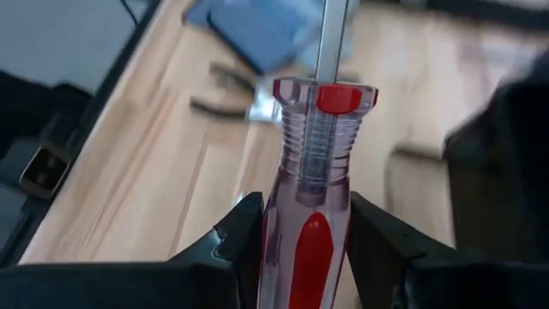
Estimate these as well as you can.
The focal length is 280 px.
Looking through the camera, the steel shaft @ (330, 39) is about 83 millimetres away.
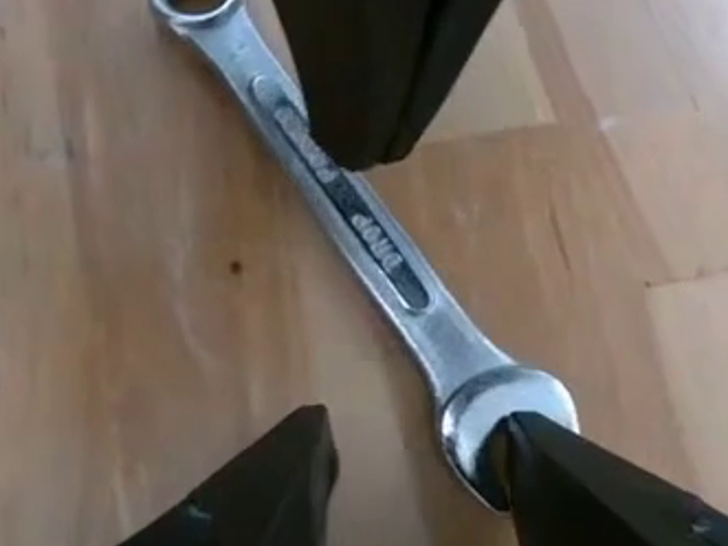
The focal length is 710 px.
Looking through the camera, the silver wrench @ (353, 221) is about 115 millimetres away.
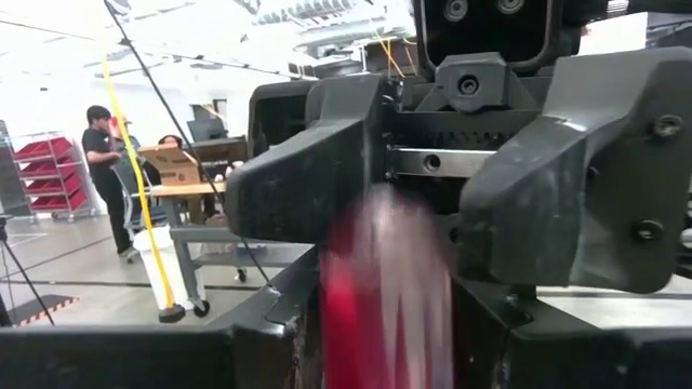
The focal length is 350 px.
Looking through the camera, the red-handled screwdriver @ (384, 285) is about 78 millimetres away.
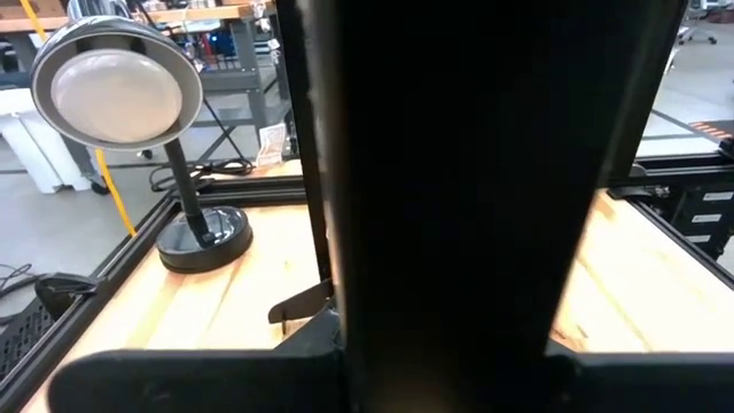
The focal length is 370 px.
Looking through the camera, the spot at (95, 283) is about 433 millimetres away.
